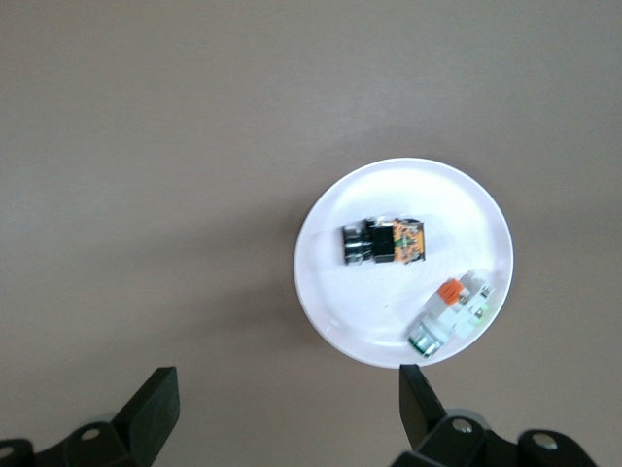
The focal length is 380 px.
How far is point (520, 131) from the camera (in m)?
0.315
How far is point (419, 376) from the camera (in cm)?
13.5
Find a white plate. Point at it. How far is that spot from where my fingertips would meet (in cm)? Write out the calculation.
Where the fingertips would meet: at (288, 372), depth ≈ 16.4 cm
White plate: at (363, 306), depth ≈ 34.4 cm
Forward = object depth − fingertip depth = 34.4 − 16.4 = 18.0 cm
Right of the fingertips ≈ 5.7 cm
Down from the fingertips ≈ 0.6 cm
Total distance = √(forward² + right² + down²) = √(18.0² + 5.7² + 0.6²) = 18.9 cm
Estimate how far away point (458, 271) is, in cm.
33.3
